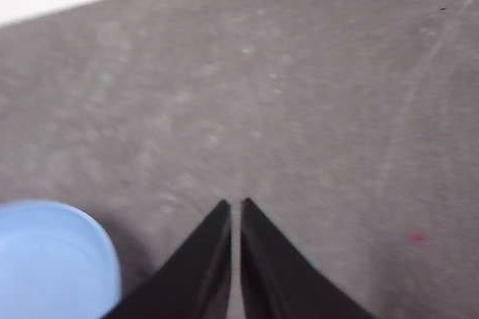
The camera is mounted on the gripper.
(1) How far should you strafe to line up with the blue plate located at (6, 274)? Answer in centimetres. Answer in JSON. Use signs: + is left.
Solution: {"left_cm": 14.5}
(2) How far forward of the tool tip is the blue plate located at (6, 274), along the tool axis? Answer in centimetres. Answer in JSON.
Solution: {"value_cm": 13.1}
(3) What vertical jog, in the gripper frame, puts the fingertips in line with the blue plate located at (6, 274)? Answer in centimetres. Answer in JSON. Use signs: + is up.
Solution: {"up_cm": -13.5}
